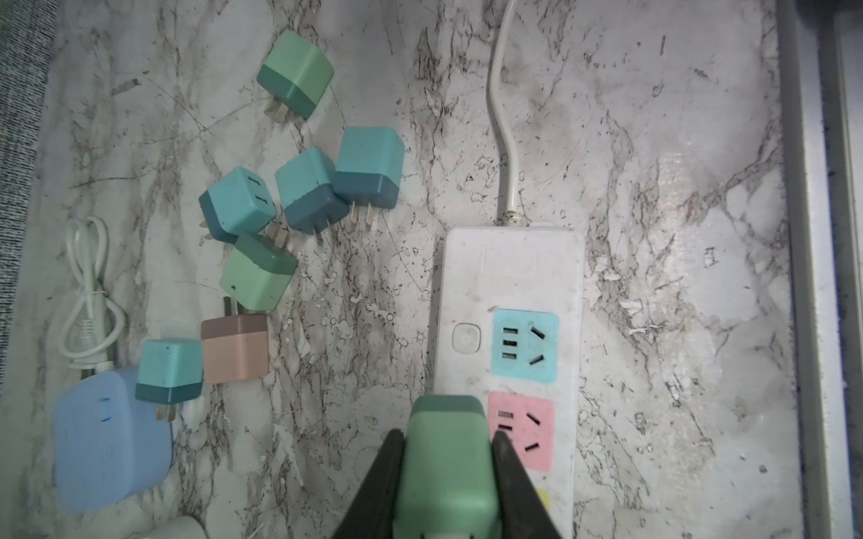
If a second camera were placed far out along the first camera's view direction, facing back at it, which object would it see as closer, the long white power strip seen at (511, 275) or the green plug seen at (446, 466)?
The long white power strip
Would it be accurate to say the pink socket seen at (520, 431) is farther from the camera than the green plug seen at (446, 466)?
Yes
